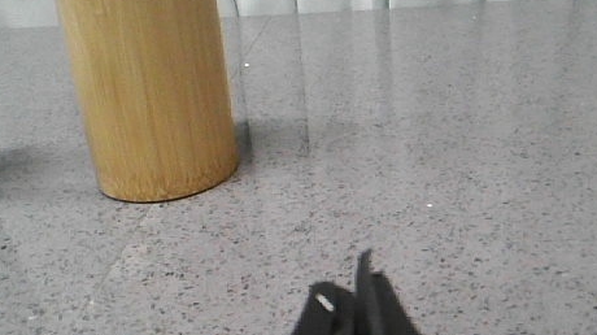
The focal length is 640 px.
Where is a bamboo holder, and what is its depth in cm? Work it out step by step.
Position in the image: (138, 4)
Edge pixels: (73, 78), (223, 56)
Size in the image = sqrt((223 - 73)^2 + (78 - 56)^2) = 152 px
True size ≈ 7.7 cm
Depth = focal length * true size / size in the image = 640 * 7.7 / 152 = 32.4 cm
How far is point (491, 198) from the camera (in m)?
0.327
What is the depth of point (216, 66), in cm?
34.4
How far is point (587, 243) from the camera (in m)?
0.285
